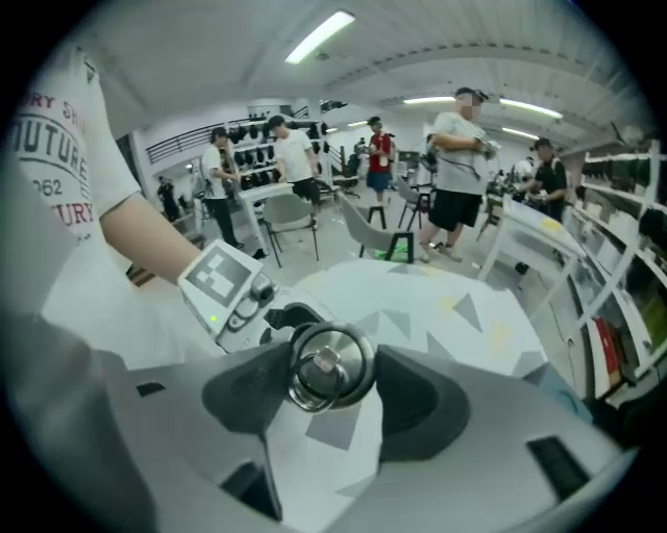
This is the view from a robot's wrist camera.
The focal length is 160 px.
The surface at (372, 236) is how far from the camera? The camera is 80.2 cm from the surface at (372, 236).
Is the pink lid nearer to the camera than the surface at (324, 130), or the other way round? The camera can't see the pink lid from here.
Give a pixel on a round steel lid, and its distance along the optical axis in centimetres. (328, 363), 8.3 cm
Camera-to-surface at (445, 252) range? Close to 166.9 cm.
